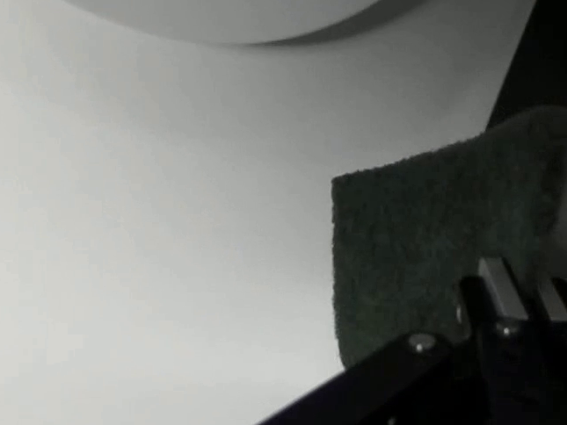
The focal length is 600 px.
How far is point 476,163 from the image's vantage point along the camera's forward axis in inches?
6.72

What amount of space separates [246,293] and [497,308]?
0.19 metres

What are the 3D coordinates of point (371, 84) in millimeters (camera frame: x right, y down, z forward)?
(43, -61, 288)

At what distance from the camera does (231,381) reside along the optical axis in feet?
1.09

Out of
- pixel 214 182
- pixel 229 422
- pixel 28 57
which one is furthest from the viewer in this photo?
pixel 229 422

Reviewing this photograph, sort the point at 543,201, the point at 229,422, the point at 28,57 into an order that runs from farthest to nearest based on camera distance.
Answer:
the point at 229,422
the point at 28,57
the point at 543,201

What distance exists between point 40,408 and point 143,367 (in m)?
0.05

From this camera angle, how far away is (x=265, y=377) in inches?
13.15

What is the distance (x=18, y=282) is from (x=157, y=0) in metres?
0.14

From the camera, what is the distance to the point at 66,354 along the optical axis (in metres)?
0.31

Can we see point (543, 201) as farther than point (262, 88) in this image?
No

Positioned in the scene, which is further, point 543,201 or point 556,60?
point 556,60

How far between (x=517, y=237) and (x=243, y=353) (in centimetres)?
20.2

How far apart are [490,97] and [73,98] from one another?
19.3 centimetres

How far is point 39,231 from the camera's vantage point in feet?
0.95

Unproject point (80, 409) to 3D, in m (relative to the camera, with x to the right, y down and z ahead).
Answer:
(-0.102, 0.101, 0.323)

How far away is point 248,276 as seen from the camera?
0.31 metres

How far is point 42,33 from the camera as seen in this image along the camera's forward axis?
265mm

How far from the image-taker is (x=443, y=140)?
0.30 meters

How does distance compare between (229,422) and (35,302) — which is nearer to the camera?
(35,302)

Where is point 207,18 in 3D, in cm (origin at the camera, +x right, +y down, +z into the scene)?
(-2.9, -7.7, 25.3)

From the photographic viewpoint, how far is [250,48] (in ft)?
0.91

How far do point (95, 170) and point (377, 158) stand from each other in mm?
131
